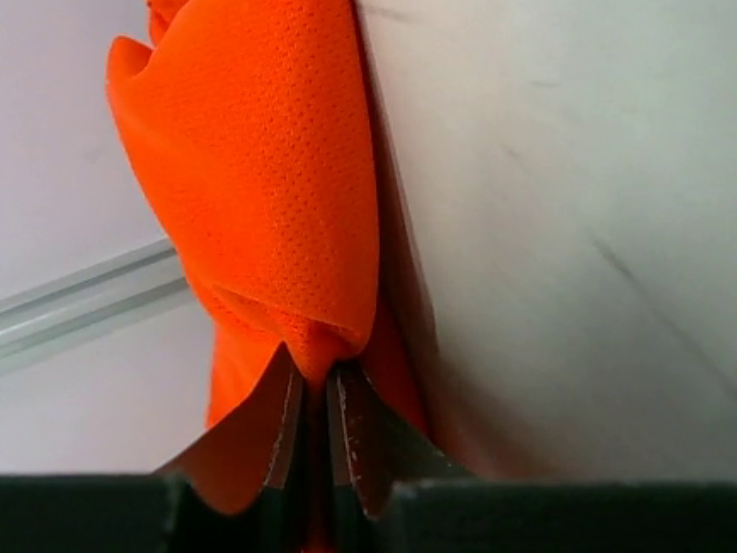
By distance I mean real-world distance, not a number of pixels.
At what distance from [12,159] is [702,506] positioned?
0.364 meters

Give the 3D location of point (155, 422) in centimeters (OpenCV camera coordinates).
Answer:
(-10.5, 7.2, 32.2)

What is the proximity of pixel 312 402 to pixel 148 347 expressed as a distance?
0.867 feet

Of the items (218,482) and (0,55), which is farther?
(0,55)

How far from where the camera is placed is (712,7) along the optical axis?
0.046m

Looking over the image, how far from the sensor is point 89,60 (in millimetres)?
319

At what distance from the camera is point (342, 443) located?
0.090 meters

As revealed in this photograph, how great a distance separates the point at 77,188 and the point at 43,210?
2.2cm

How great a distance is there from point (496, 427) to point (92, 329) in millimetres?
311

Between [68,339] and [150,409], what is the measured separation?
3.21 inches

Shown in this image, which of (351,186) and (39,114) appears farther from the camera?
(39,114)

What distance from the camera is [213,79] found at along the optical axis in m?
0.120

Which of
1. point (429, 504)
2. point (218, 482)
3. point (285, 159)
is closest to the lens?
point (429, 504)

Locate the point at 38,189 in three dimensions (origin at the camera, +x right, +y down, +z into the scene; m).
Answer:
(-0.176, -0.046, 0.345)

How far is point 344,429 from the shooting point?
0.312ft

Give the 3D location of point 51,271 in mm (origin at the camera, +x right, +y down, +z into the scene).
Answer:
(-183, -3, 375)

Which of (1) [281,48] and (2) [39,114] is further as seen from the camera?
(2) [39,114]

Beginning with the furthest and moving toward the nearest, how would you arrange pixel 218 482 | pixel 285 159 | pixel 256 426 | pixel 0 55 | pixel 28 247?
pixel 28 247 > pixel 0 55 > pixel 285 159 > pixel 256 426 > pixel 218 482

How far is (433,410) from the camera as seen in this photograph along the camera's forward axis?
16.4 cm

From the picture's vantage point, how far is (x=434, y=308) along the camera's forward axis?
0.426ft

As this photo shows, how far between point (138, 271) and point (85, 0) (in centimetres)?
15.0

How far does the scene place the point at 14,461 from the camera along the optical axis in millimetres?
318

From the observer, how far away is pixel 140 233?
0.386 meters
